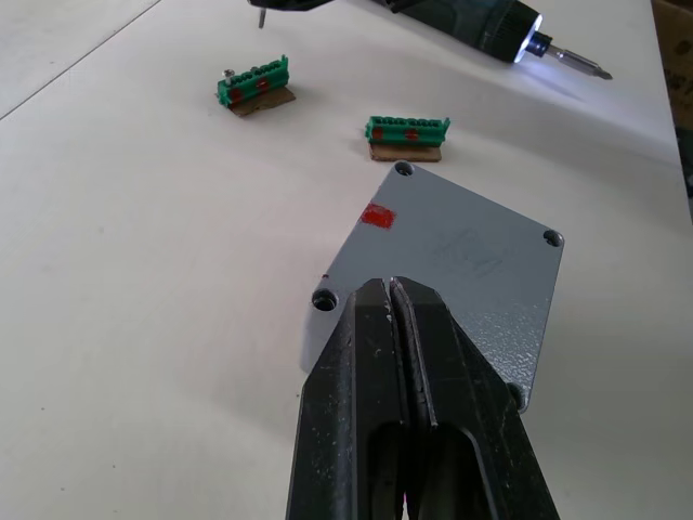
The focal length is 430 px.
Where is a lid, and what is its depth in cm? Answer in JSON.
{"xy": [455, 249], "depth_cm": 14.6}
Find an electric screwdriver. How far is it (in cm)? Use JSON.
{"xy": [466, 22], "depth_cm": 31.9}
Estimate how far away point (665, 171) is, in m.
0.293
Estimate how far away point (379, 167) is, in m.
0.249
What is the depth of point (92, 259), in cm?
18.9
